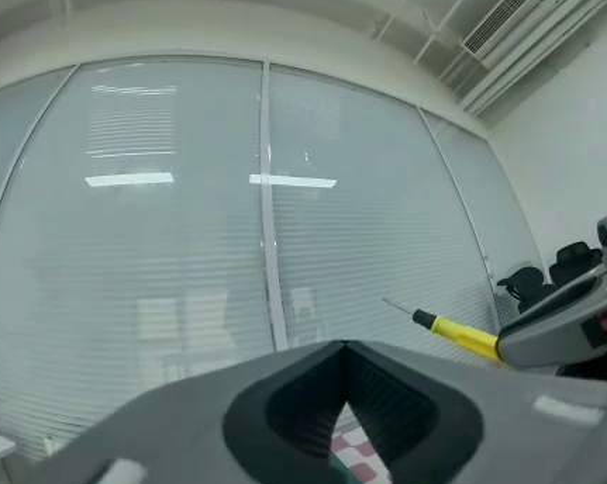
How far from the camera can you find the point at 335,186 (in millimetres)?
775

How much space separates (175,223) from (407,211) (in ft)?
2.801

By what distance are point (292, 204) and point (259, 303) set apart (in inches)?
12.96

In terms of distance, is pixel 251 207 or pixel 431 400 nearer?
pixel 431 400

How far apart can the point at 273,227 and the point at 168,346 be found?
0.441 metres

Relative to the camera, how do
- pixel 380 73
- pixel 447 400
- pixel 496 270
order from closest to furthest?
pixel 447 400, pixel 496 270, pixel 380 73

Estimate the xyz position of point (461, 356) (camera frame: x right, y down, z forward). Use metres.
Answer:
(0.621, 0.482, 0.656)

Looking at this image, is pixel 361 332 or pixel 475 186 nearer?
pixel 361 332

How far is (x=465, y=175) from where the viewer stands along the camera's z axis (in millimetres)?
1083

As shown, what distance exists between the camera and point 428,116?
1.218 meters

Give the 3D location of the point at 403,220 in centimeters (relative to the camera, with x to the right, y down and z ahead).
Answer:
(40.9, -9.0, 80.5)

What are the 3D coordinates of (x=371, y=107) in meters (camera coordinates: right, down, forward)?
(0.362, -0.771, 1.036)

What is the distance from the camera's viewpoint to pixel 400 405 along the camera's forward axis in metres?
0.064

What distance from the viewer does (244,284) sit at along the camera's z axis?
58.3 cm

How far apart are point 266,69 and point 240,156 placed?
0.617 metres

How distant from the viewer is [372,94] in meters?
1.096

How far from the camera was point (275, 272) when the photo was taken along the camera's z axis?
1.980ft

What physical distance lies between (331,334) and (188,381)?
575 mm

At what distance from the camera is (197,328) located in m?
0.515

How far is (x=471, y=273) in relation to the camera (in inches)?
32.02

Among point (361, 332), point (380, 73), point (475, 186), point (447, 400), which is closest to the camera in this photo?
point (447, 400)

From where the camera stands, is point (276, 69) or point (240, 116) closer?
point (240, 116)

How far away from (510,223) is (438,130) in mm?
873
